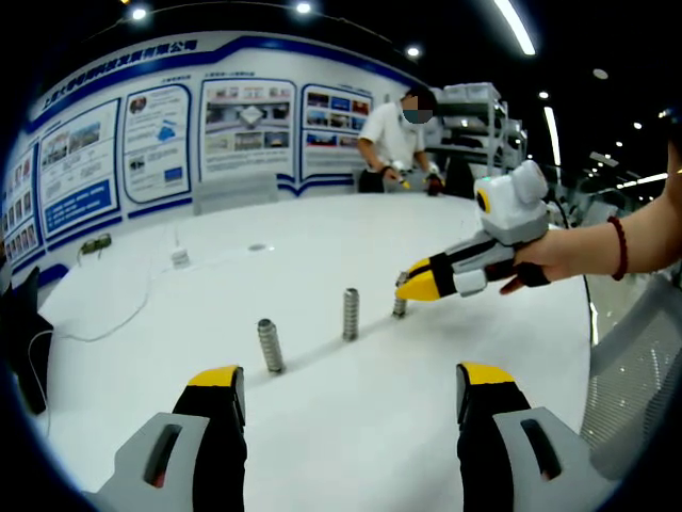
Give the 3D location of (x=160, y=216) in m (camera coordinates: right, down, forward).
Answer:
(-1.676, -0.412, 1.496)

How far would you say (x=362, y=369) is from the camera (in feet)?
0.629

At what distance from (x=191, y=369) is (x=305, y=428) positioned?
0.129m

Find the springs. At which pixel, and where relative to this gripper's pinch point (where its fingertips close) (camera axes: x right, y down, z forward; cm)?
[271, 345], offset (-6.5, 0.9, 5.2)

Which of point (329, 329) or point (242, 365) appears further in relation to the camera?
point (329, 329)

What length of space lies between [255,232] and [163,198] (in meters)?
1.704

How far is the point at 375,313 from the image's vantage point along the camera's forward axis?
273mm

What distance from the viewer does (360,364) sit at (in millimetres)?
198

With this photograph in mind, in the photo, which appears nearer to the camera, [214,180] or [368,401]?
[368,401]

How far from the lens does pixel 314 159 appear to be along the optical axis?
223.4 centimetres

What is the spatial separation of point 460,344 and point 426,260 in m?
0.106

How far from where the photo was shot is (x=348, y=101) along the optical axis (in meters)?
2.159

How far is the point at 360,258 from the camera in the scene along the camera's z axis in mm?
427

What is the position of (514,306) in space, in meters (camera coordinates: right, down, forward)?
(0.256, 0.069, 0.272)

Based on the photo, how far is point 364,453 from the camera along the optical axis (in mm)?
115

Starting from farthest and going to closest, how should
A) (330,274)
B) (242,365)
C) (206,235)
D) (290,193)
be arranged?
(290,193) → (206,235) → (330,274) → (242,365)

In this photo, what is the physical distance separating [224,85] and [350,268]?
2185 millimetres

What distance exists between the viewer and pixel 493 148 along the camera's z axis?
1580mm
